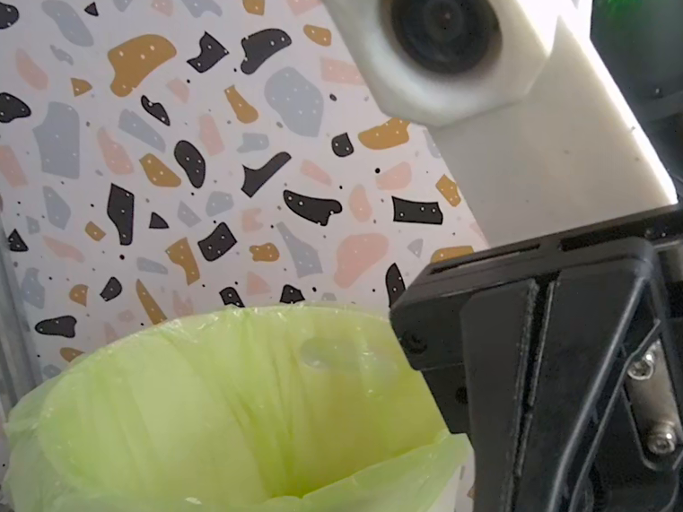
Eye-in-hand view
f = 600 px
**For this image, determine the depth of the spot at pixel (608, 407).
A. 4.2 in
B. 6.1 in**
A.

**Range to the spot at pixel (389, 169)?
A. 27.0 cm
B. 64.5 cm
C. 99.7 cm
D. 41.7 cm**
B.

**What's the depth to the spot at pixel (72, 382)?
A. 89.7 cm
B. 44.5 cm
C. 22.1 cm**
B.

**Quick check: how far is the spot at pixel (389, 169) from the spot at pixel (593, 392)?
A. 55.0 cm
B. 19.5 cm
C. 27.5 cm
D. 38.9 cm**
A.

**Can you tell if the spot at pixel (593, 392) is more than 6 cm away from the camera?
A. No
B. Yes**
B.

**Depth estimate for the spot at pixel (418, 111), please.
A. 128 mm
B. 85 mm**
A.

